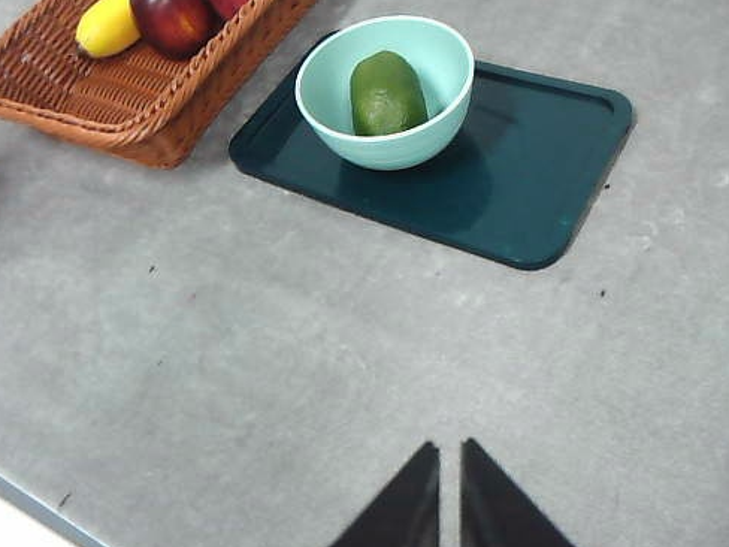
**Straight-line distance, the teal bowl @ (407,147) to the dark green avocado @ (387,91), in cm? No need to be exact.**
4

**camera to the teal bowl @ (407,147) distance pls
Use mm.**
426

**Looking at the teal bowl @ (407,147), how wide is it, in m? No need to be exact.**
0.11

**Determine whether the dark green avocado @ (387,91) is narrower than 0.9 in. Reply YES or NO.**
NO

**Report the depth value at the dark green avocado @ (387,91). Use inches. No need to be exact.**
17

